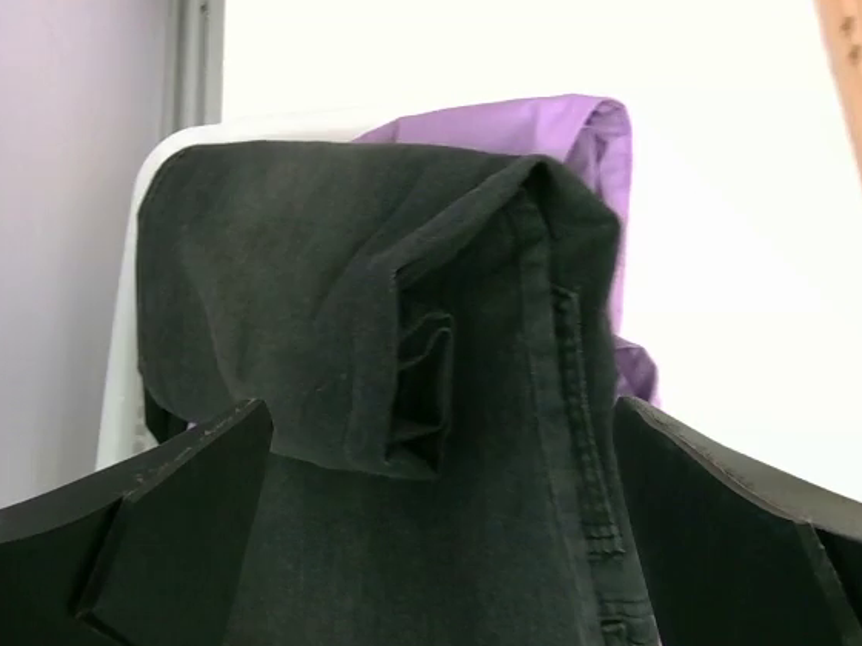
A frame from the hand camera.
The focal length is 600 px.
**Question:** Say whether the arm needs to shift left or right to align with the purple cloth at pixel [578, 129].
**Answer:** right

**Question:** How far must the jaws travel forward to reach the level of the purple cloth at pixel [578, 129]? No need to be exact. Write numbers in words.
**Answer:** fifteen centimetres

